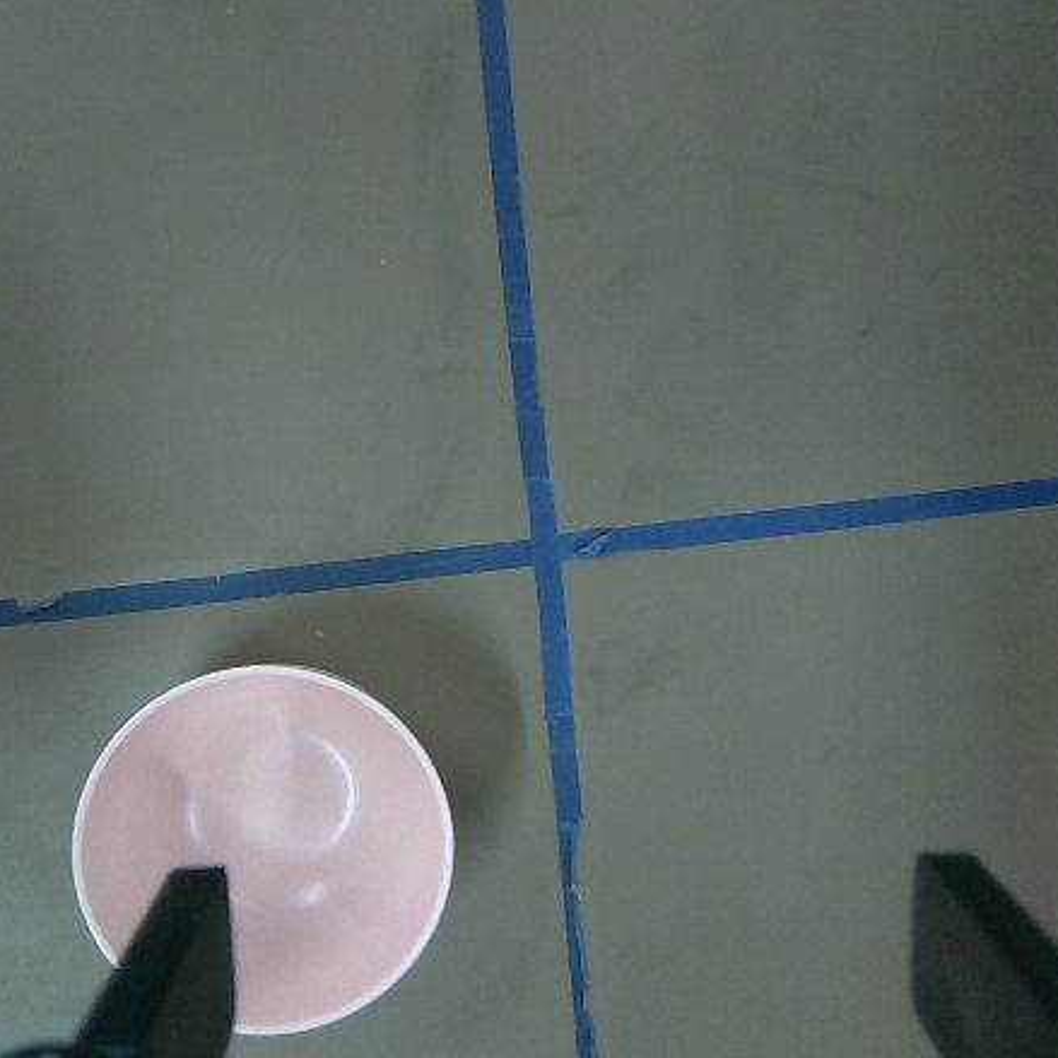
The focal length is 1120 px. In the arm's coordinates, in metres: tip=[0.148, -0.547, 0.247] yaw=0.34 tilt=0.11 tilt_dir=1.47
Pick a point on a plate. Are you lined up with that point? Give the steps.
Plate: pixel (275, 774)
Going straight down, the gripper lands at: (490, 643)
Gap right in the image: about -0.079 m
Gap up in the image: about -0.046 m
Image right, in the arm's axes = (cos(yaw), sin(yaw)) = (cos(0.34), sin(0.34)) = (0.943, 0.333)
Image up, in the arm's axes = (-sin(yaw), cos(yaw)) = (-0.333, 0.943)
Move = gap right * image right + gap up * image up = -0.079 * (0.943, 0.333) + (-0.046) * (-0.333, 0.943) = (-0.059, -0.070) m
Target = tip + move = (0.148, -0.547) + (-0.059, -0.070) = (0.089, -0.617) m
Length of the move = sqrt((-0.059)^2 + (-0.070)^2) = 0.092 m
Lined up (within 0.02 m)? 0.092 >= 0.02, so no
